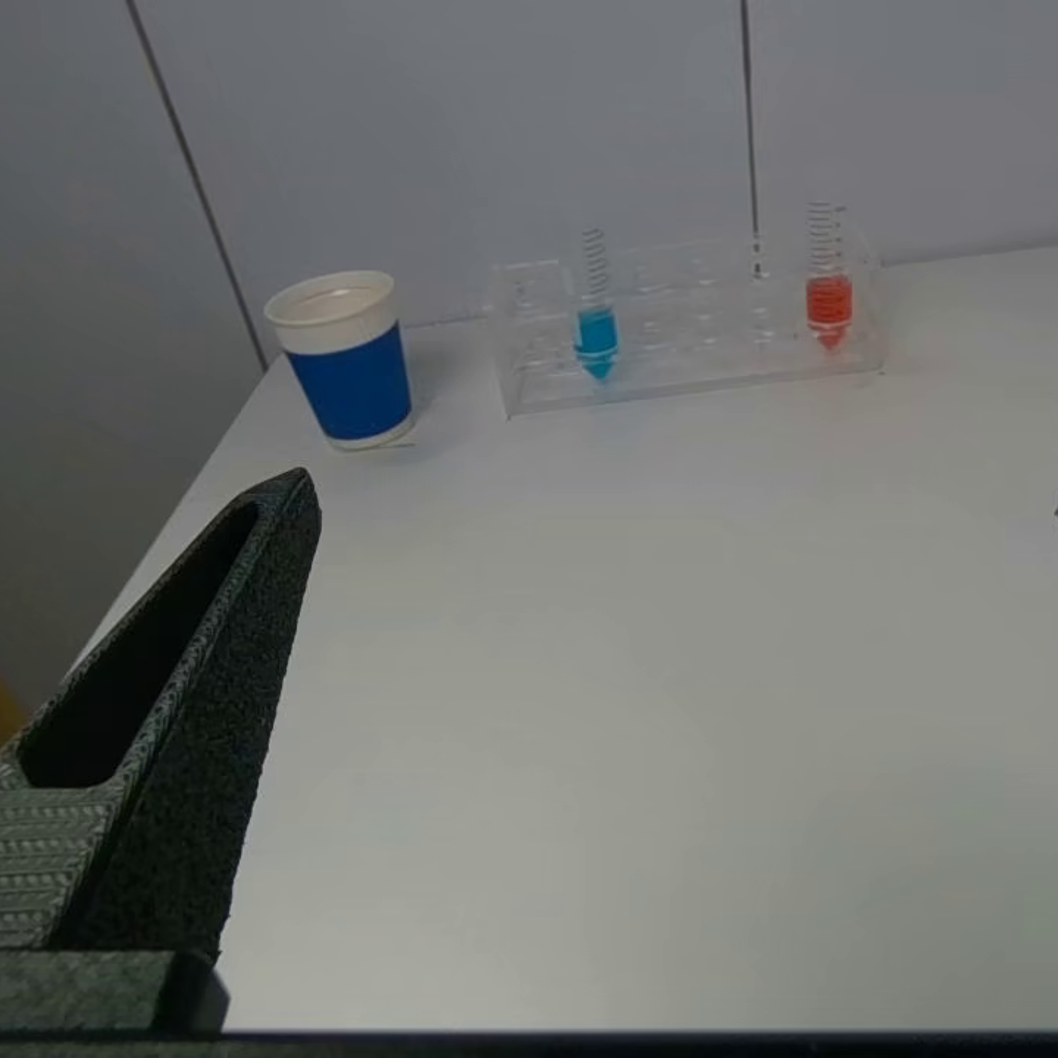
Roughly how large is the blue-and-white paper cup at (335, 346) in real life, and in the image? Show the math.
Physical size ≈ 11.5 cm
Edge pixels: (325, 276), (352, 449)
Size in pixels = √((352 - 325)² + (449 - 276)²) = 175 px
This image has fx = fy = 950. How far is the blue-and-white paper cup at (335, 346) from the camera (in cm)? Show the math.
Distance from the camera = focal length × physical size / size in pixels = 950 × 11.5 / 175 = 62.4 cm
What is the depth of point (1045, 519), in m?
0.455
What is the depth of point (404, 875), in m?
0.338
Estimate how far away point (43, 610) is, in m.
0.982
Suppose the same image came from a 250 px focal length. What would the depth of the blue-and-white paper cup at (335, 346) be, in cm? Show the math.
Distance from the camera = focal length × physical size / size in pixels = 250 × 11.5 / 175 = 16.4 cm
